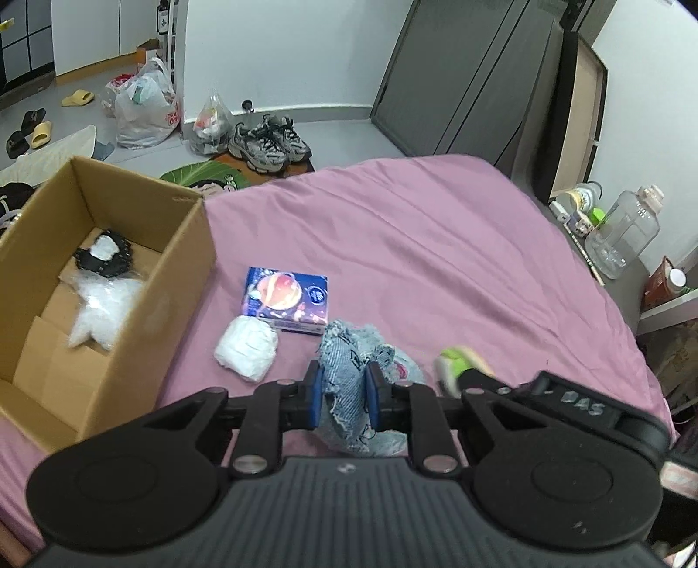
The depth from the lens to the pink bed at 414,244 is 34.4 centimetres.
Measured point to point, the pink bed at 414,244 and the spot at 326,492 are 31.5 centimetres apart.
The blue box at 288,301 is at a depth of 26.0 centimetres.
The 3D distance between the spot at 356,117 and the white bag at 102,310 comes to 148.8 centimetres.
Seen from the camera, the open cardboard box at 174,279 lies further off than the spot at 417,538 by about 15.5 centimetres.
